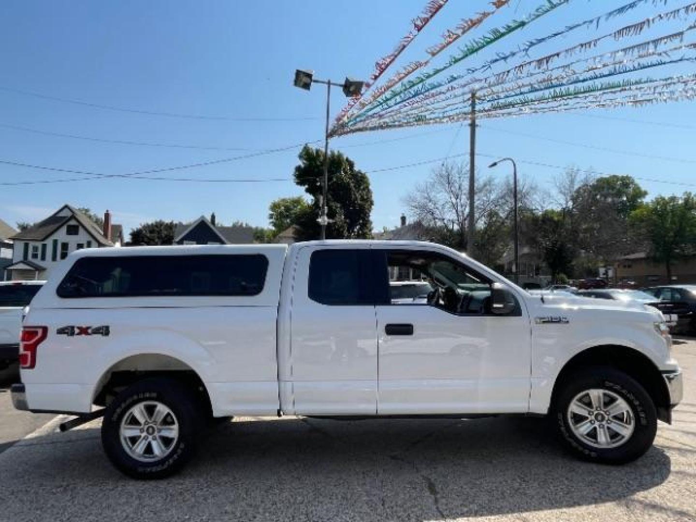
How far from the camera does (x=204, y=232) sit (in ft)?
180

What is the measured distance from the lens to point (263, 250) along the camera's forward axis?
507 centimetres

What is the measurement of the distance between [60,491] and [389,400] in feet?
9.16

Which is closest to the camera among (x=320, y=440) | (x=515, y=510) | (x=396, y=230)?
(x=515, y=510)

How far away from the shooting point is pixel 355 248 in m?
5.12

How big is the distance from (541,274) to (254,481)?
59.6m

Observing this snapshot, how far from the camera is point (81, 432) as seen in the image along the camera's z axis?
6.41 metres

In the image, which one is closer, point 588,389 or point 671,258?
point 588,389

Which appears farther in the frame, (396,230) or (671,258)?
(396,230)

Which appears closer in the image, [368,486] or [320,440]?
[368,486]

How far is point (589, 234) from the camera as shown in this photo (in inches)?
1842

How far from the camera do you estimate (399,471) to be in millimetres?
4828

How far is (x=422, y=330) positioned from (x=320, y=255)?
1140 millimetres

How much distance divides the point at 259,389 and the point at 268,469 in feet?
2.61

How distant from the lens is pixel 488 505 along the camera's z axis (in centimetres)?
409

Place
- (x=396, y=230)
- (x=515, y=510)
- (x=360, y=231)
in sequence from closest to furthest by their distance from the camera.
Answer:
(x=515, y=510) < (x=360, y=231) < (x=396, y=230)

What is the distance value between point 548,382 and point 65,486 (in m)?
4.20

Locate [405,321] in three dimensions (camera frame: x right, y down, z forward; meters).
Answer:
(0.50, 0.52, 4.78)

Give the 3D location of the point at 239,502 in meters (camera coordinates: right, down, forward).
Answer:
(-0.82, 1.84, 4.20)

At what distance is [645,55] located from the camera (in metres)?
6.64

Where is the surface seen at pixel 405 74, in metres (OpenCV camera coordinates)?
(0.76, -2.49, 7.38)

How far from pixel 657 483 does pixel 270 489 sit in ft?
10.3

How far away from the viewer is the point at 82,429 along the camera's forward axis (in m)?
6.54
